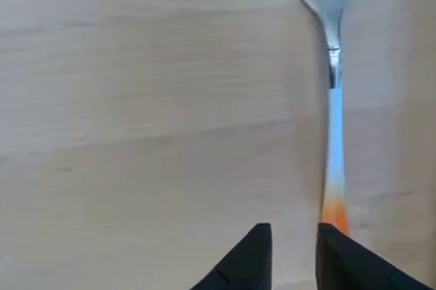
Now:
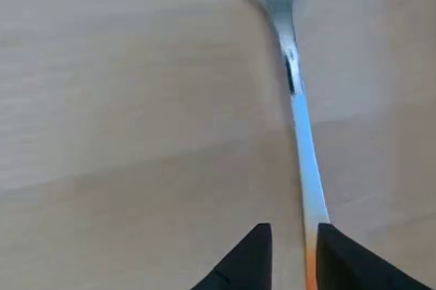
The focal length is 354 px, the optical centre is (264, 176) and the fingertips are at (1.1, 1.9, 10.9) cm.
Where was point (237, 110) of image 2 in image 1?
[284, 97]
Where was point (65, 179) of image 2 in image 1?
[135, 140]
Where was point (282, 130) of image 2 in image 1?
[317, 116]
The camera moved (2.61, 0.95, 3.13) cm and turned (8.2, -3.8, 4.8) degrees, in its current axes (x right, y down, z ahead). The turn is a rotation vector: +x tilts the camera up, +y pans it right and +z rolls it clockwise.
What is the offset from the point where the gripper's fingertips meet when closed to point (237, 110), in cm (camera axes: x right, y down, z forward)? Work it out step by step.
Same point in image 1: (284, 97)
Lens distortion: small
With the camera's turn undone = (284, 97) rotated by (-8.2, 3.8, -4.8) degrees = (303, 146)
Parallax in x = 303 - 237 = 66 px
Pixels from centre = 303 - 264 = 39 px
Depth = (focal length * move right - pixels from centre * move ahead) / parallax = (354 * 2.61 - 39 * 3.13) / 66 = (923.94 - 122.07) / 66 = 801.87 / 66 = 12.1 cm
Right of the camera = (x - centre x) * depth / focal length = (237 - 264) * 12.1 / 354 = -0.9 cm
Down from the camera = (y - centre y) * depth / focal length = (110 - 176) * 12.1 / 354 = -2.3 cm
From the fingertips = (right, down, depth) - fingertips = (-0.9, -2.3, 12.1) - (1.1, 1.9, 10.9) = (-2.0, -4.2, 1.2) cm
Between the fingers? no
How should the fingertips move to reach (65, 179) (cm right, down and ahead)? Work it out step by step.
Same point in image 1: (135, 140)
Lens distortion: small
With the camera's turn undone = (135, 140) rotated by (-8.2, 3.8, -4.8) degrees = (161, 201)
Parallax in x = 161 - 65 = 96 px
Pixels from centre = 161 - 264 = -103 px
Depth = (focal length * move right - pixels from centre * move ahead) / parallax = (354 * 2.61 - (-103) * 3.13) / 96 = (923.94 - (-322.39)) / 96 = 1246.33 / 96 = 13.0 cm
Right of the camera = (x - centre x) * depth / focal length = (65 - 264) * 13.0 / 354 = -7.3 cm
Down from the camera = (y - centre y) * depth / focal length = (179 - 176) * 13.0 / 354 = 0.1 cm
From the fingertips = (right, down, depth) - fingertips = (-7.3, 0.1, 13.0) - (1.1, 1.9, 10.9) = (-8.4, -1.8, 2.1) cm
Between the fingers? no
